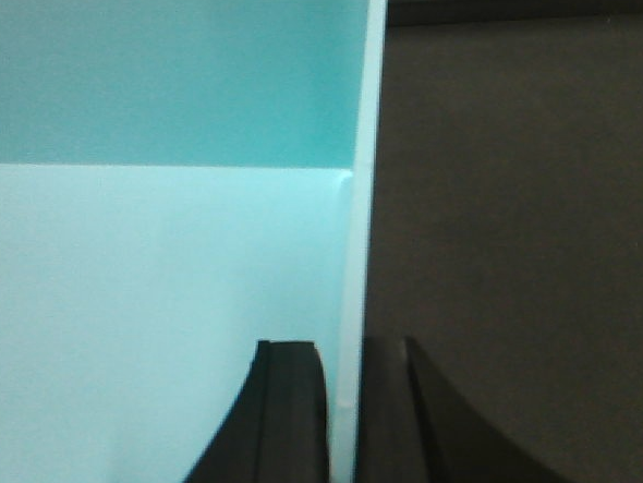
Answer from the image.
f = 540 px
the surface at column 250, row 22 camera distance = 201 millimeters
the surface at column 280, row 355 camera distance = 105 millimeters
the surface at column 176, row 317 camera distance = 222 millimeters
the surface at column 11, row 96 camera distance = 240 millimeters
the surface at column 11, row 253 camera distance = 225 millimeters
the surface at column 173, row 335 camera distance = 223 millimeters
